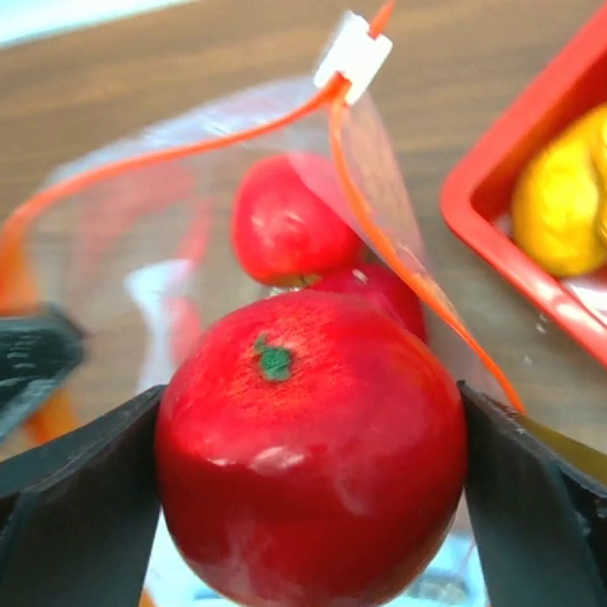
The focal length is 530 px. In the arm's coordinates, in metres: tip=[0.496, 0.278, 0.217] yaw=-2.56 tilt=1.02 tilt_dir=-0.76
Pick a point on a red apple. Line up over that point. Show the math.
Red apple: at (310, 428)
Where the gripper would land: (312, 395)
Error right in the picture ≈ 0.016 m
Error up in the picture ≈ -0.005 m
Picture right, in the arm's axes = (cos(yaw), sin(yaw)) = (cos(-2.56), sin(-2.56)) = (-0.836, -0.549)
Picture up, in the arm's axes = (-sin(yaw), cos(yaw)) = (0.549, -0.836)
Move = error right × picture right + error up × picture up = 0.016 × (-0.836, -0.549) + (-0.005) × (0.549, -0.836) = (-0.016, -0.005) m
New position = tip + move = (0.496, 0.278) + (-0.016, -0.005) = (0.480, 0.273) m
Distance to move = √((-0.016)² + (-0.005)²) = 0.017 m
Already lined up (within 0.02 m)? 0.017 < 0.02, so yes
